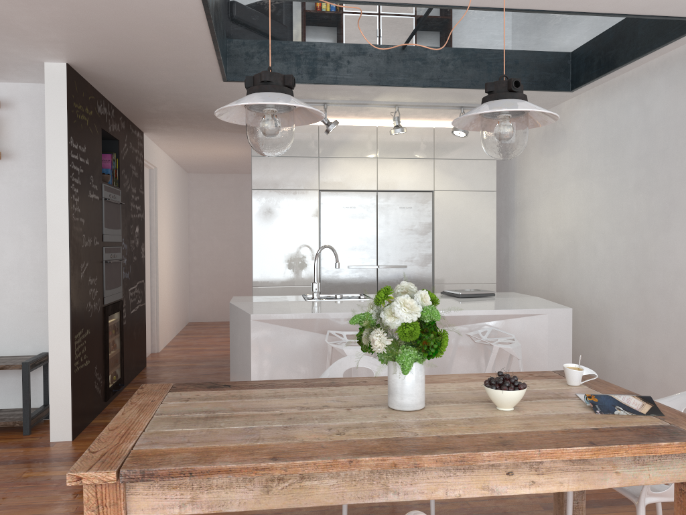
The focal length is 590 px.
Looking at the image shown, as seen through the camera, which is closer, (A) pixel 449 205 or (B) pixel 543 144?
(B) pixel 543 144

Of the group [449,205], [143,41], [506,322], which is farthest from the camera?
[449,205]

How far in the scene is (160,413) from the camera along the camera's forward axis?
2.02m

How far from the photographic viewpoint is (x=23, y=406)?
4.08 meters

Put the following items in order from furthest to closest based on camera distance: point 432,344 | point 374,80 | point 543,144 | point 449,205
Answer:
point 449,205
point 543,144
point 374,80
point 432,344

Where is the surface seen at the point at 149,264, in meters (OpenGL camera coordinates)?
(-2.31, -0.08, -7.09)

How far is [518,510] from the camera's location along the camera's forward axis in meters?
2.91

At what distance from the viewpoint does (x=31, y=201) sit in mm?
4417

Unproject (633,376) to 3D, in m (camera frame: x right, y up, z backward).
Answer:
(2.02, -0.83, -4.12)

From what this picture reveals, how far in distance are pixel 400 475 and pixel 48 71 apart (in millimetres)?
3573

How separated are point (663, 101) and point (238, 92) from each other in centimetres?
303

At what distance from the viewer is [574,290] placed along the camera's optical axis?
491 cm

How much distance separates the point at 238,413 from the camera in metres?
2.02

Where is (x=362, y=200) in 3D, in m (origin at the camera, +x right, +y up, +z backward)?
(0.18, 0.55, -5.73)

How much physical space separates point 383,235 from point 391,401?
12.4 feet

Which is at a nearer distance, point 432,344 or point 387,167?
point 432,344

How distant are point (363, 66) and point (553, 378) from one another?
2.84m

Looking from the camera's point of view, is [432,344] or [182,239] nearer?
[432,344]

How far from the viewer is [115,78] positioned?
429 cm

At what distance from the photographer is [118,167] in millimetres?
5294

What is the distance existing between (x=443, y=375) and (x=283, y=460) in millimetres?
1168

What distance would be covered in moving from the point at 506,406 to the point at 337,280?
3.75 m

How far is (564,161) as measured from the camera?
5056 millimetres
